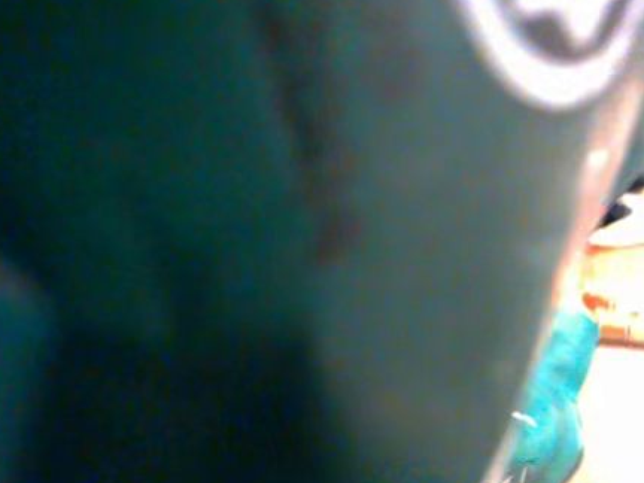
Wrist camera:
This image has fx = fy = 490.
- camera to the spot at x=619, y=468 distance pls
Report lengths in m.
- 0.530 m
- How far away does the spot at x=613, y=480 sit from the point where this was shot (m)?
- 0.524 m
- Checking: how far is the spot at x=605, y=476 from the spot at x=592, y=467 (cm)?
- 1.3 cm
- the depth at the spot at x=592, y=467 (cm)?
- 53.7 cm
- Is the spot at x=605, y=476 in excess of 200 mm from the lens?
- Yes
